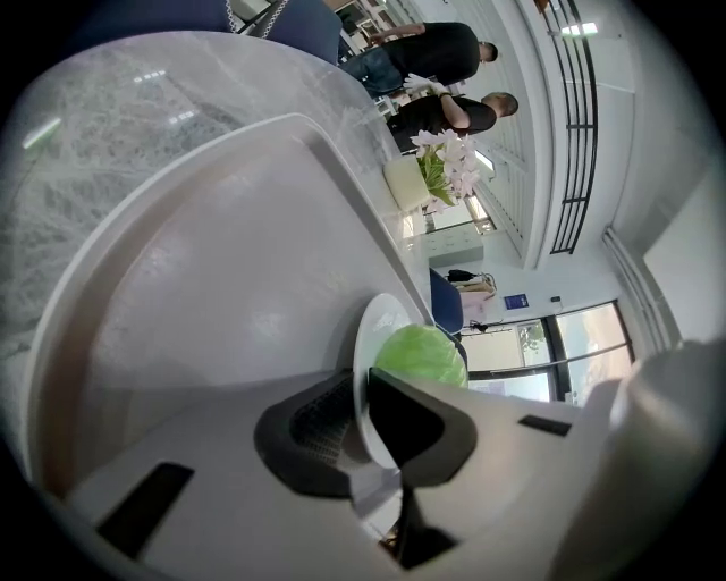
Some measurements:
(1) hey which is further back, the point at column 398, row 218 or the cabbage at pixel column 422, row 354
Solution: point at column 398, row 218
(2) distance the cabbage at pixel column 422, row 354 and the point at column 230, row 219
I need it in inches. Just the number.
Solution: 6.0
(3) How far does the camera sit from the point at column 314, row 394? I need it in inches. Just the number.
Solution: 2.8
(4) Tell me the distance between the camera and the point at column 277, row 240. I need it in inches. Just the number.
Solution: 3.7
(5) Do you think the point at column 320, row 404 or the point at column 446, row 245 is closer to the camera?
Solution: point at column 320, row 404
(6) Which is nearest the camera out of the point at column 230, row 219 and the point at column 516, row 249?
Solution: point at column 230, row 219
